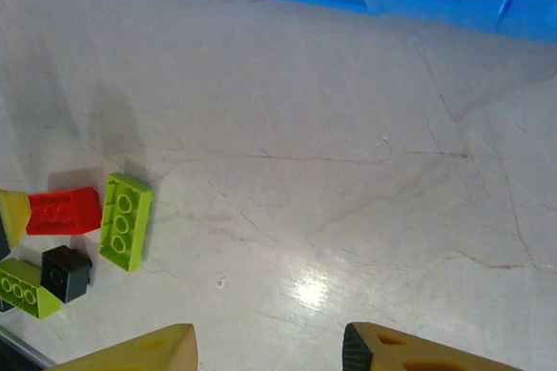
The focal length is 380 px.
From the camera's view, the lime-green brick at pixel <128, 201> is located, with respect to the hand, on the left.
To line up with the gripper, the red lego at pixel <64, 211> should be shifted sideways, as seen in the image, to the right.
